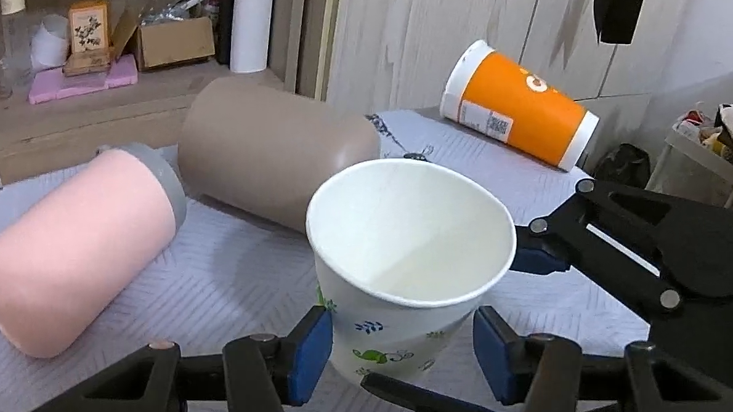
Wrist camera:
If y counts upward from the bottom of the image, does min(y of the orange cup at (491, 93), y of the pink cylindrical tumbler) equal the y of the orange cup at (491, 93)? No
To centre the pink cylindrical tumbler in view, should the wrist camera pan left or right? Left
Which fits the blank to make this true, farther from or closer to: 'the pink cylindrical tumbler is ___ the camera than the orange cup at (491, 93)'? Closer to
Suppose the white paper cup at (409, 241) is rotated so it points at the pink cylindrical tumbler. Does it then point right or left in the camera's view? Left
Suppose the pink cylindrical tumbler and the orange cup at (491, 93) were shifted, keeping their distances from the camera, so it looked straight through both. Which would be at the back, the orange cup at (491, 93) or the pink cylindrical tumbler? The orange cup
